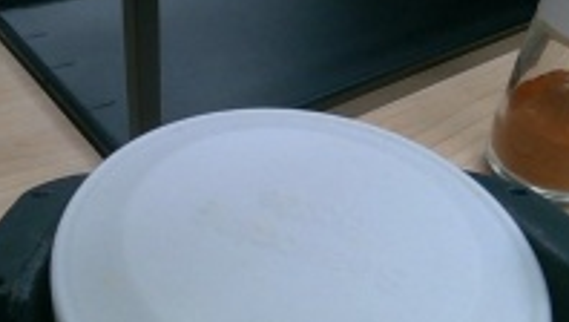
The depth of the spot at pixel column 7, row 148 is 31.5cm.
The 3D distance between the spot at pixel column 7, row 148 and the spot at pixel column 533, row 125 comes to 26.5cm.
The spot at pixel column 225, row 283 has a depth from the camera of 7.2cm.
